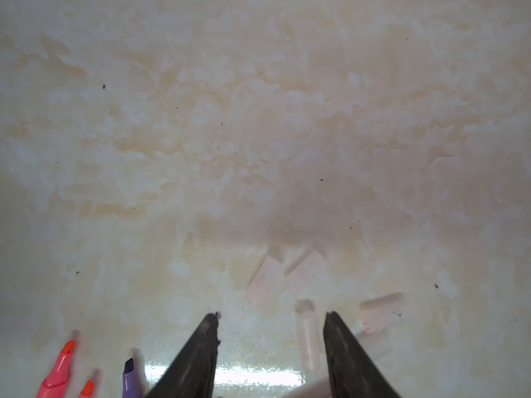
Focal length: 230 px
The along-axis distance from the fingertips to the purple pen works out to three centimetres.
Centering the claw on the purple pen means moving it ten centimetres left and ten centimetres down.
